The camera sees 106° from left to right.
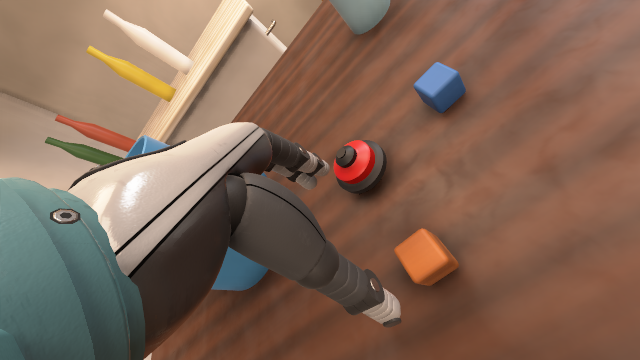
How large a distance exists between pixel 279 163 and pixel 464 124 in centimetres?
19.9

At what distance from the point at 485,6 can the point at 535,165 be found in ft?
0.675

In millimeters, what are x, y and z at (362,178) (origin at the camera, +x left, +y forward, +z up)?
(-48, 277, 2)

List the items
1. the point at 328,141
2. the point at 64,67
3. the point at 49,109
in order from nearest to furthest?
the point at 328,141
the point at 64,67
the point at 49,109

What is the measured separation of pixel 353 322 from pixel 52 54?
2.384 metres

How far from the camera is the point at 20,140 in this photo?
4.843 ft

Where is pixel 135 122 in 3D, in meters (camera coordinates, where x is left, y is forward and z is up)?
(1.501, 1.993, 0.468)

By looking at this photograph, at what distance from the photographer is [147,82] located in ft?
3.931

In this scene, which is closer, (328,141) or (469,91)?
(469,91)

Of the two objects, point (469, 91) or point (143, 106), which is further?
point (143, 106)

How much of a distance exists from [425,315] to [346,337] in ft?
0.285

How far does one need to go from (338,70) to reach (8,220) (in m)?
0.450

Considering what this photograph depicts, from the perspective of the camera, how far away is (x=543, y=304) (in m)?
0.167

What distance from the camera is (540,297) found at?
16.9 cm

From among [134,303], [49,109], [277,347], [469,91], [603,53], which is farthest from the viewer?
[49,109]

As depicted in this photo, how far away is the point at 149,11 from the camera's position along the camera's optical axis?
62.63 inches

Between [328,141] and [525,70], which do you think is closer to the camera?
[525,70]

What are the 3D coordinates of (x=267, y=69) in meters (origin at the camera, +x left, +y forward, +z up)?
(0.245, 1.142, 0.515)

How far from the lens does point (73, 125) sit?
48.27 inches

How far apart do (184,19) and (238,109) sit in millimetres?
1021

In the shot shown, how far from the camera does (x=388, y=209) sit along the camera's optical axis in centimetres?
27.0

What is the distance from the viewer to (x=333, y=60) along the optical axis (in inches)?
17.92

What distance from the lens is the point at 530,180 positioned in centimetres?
19.6
